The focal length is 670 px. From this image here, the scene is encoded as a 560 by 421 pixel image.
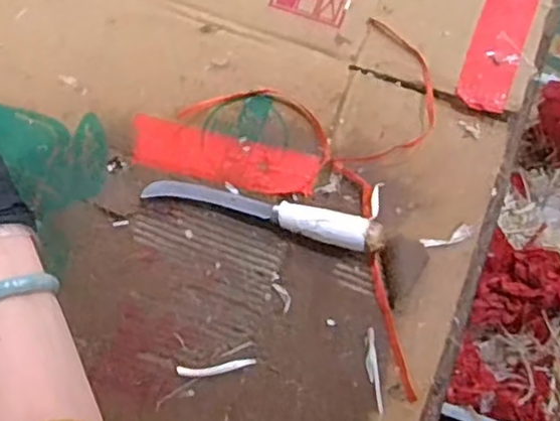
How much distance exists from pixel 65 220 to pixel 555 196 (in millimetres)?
1004

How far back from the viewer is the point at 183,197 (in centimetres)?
57.7

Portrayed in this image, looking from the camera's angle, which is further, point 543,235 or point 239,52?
point 543,235

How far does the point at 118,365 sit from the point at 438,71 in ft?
1.236

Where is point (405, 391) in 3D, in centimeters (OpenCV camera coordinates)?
(10.1, 14.5, 53.9)

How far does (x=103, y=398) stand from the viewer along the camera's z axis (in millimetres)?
546

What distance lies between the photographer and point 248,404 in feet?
1.784

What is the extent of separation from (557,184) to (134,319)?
0.994 m

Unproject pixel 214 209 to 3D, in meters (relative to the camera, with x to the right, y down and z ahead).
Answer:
(-0.057, 0.000, 0.578)

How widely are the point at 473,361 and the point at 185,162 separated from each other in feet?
2.538

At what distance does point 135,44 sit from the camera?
608mm

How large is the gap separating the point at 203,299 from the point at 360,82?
0.238m

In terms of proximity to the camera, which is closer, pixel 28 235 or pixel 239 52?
pixel 28 235

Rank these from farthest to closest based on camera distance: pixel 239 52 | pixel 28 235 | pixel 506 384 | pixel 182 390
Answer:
pixel 506 384, pixel 239 52, pixel 182 390, pixel 28 235

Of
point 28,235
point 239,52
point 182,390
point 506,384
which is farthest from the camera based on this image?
point 506,384

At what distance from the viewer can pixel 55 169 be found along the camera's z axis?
57.9 cm

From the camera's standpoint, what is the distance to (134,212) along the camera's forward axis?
22.66 inches

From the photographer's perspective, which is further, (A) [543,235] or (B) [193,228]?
(A) [543,235]

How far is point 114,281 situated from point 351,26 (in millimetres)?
312

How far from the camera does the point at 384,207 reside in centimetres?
57.5

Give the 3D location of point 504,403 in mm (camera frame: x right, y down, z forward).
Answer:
(383, 329, 1153)

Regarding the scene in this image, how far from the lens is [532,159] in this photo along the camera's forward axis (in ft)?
4.377

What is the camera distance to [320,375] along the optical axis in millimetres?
544
